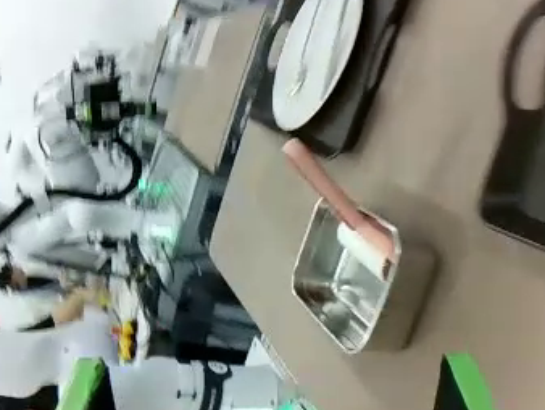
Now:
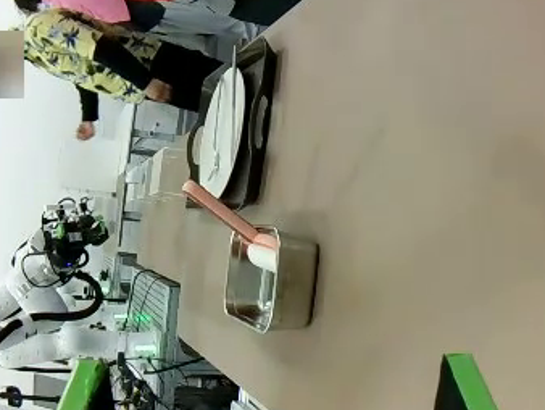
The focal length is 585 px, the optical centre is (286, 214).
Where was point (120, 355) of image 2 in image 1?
[133, 236]
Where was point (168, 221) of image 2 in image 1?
[210, 100]
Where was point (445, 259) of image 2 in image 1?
out of view
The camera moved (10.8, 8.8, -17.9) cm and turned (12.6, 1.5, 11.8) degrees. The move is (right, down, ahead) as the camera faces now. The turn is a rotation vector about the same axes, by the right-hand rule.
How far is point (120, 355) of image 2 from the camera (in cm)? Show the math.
In image 1: (133, 236)
Lens distortion: too large to triangulate
Estimated depth ≈ 213.9 cm
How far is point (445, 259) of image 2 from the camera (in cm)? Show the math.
In image 1: out of view, so can't triangulate
Estimated depth ≈ 47.7 cm
